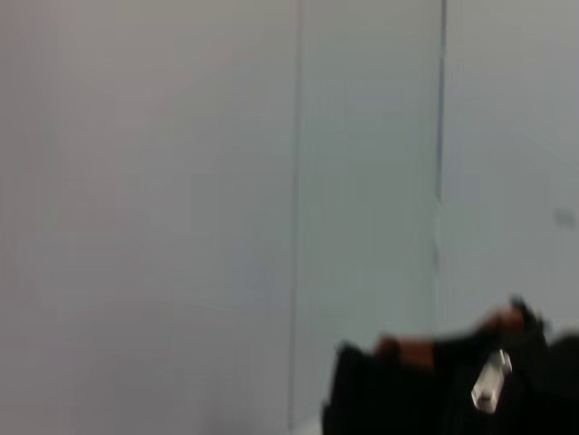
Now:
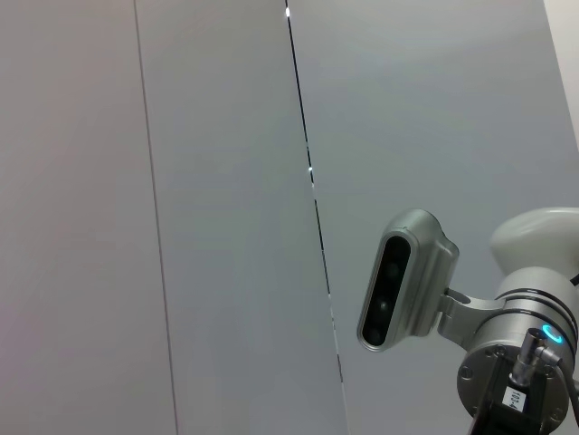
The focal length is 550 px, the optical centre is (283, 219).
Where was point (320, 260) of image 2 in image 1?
[435, 160]
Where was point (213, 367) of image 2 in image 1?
[326, 235]
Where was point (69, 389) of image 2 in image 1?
[218, 226]
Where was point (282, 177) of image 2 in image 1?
[412, 73]
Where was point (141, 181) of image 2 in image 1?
[287, 62]
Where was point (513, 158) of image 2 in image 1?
out of view
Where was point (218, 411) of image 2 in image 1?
[326, 273]
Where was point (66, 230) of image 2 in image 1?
[226, 97]
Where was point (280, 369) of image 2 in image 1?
[382, 250]
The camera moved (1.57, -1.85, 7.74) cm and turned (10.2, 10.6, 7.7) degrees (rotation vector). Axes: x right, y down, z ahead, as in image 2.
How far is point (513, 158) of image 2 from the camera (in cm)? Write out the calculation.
In image 1: out of view, so can't triangulate
Estimated depth ≈ 80.6 cm
